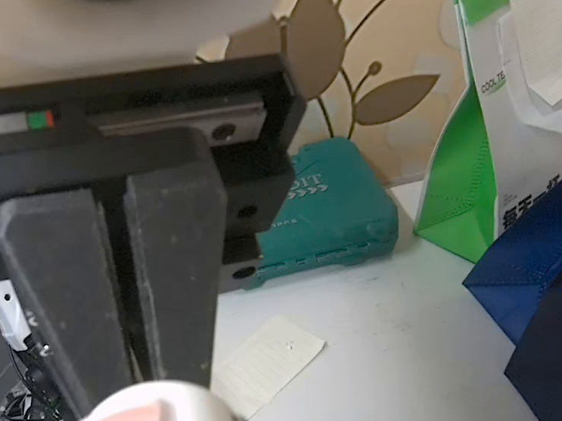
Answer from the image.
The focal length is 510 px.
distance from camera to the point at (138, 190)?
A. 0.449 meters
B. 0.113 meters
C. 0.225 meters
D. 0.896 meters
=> B.
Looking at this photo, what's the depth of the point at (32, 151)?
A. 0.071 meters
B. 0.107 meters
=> B.
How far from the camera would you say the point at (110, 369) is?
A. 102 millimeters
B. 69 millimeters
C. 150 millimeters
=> A.
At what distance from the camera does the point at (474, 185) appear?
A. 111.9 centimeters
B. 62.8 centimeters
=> B.
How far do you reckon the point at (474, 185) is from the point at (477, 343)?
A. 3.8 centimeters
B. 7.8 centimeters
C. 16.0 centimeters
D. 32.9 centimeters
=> C.
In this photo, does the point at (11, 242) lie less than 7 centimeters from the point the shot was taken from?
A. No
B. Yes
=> A.
